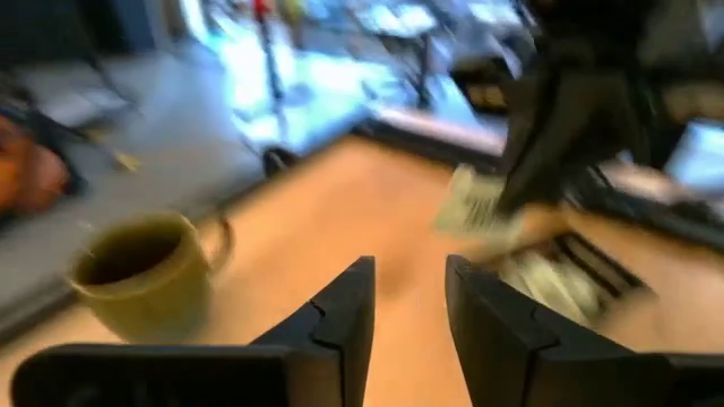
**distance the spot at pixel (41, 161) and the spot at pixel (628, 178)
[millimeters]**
2741 mm

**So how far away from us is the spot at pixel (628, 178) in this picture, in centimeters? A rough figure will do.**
58 cm

